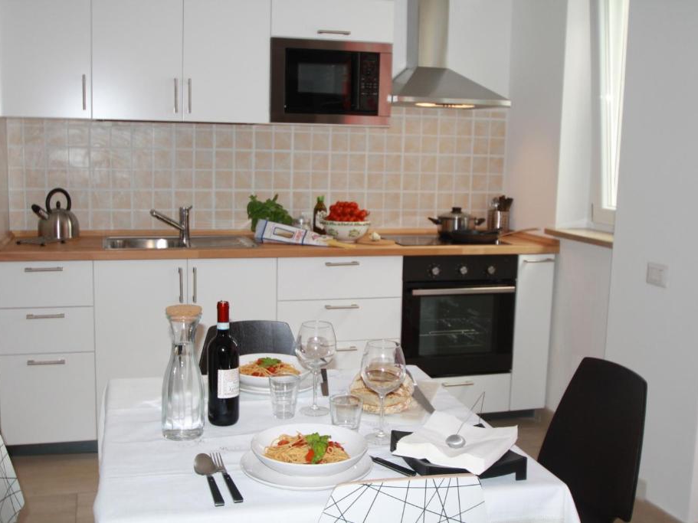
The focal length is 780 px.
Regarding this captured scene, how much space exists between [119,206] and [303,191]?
0.94m

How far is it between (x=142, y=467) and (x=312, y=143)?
2.75m

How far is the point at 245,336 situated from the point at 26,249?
131 centimetres

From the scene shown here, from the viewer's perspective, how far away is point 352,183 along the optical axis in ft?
13.8

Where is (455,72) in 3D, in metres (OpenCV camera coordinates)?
(0.56, -0.99, 4.09)

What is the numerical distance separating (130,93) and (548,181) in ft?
6.86

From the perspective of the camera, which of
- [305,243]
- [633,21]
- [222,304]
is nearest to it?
[222,304]

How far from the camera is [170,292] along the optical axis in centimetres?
343

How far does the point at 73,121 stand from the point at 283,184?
1085 millimetres

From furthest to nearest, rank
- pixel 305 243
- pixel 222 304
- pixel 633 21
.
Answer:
1. pixel 305 243
2. pixel 633 21
3. pixel 222 304

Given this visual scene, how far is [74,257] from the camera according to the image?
3.29 metres

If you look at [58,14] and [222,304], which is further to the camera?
[58,14]

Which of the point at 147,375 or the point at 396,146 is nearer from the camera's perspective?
the point at 147,375

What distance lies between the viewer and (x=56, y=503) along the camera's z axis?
3018 mm

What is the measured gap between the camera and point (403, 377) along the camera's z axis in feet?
5.77

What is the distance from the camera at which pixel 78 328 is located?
11.0 feet

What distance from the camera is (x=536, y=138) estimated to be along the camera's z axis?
4092 mm

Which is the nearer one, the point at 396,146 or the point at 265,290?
the point at 265,290

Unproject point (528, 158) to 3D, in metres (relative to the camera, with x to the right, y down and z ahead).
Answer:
(0.96, -0.55, 4.17)

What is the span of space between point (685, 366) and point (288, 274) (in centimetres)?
169

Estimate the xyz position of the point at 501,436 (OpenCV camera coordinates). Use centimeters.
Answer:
(32, 37, 165)

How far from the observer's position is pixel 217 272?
137 inches

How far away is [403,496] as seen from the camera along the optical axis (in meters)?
1.28
